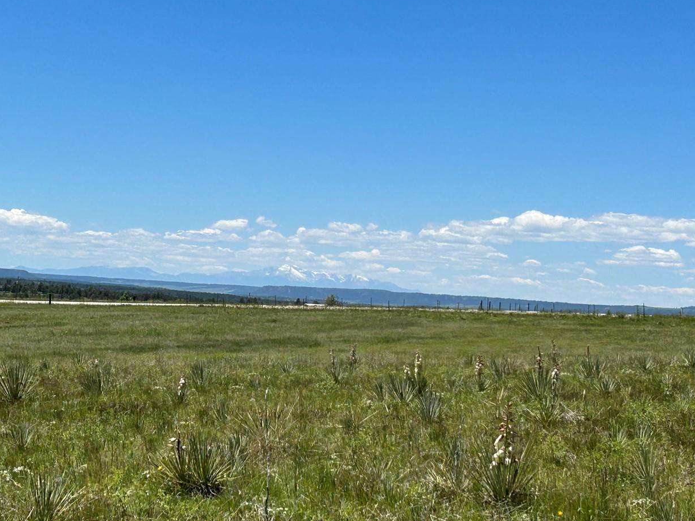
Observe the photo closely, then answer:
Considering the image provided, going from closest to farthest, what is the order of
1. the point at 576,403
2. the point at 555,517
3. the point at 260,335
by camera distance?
the point at 555,517, the point at 576,403, the point at 260,335

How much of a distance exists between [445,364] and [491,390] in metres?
8.22

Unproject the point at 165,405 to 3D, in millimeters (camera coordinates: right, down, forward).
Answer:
(-3578, 2848, 12142)

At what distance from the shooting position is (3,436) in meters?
9.48

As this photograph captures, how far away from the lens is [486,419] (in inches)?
417

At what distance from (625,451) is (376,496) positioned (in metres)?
3.65

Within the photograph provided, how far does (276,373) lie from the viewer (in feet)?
57.6

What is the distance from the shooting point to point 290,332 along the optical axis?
48.9 meters

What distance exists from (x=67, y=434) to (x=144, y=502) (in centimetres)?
381

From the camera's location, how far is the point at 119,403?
1225 centimetres

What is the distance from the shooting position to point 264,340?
139 ft

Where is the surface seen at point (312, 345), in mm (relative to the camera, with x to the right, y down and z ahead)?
(-2230, 5400, 39706)

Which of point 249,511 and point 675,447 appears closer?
point 249,511

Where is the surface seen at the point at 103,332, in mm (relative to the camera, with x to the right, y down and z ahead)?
(-18278, 5456, 45946)

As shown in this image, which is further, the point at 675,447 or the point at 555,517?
the point at 675,447

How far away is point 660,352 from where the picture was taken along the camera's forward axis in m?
30.7

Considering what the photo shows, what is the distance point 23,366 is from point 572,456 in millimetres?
12094

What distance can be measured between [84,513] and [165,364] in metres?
15.6

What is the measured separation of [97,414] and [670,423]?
9.68m

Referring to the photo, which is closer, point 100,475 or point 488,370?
point 100,475

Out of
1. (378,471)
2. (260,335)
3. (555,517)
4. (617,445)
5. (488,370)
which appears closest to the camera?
(555,517)

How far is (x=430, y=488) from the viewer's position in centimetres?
685

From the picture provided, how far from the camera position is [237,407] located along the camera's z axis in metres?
11.6
